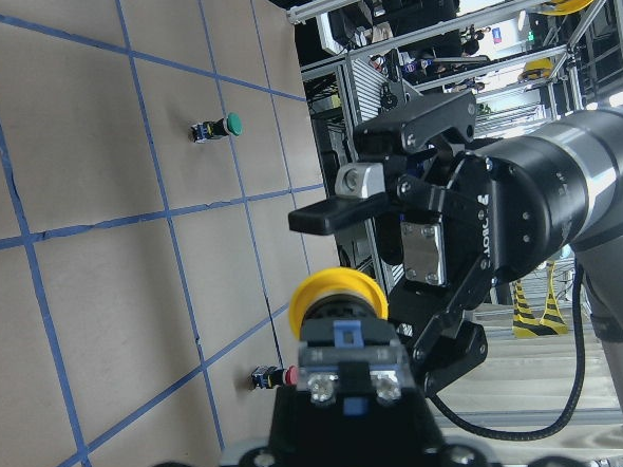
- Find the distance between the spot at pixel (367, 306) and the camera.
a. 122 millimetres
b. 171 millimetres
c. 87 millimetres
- b
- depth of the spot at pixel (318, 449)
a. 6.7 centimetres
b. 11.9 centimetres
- b
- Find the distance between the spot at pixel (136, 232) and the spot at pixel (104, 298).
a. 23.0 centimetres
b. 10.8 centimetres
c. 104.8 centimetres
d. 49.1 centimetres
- b
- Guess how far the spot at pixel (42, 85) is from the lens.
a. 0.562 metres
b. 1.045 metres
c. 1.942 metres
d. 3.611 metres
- a
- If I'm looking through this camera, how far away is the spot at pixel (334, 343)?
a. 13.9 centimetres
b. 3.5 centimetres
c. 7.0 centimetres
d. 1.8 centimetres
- a
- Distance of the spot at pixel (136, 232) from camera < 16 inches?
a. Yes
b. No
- b
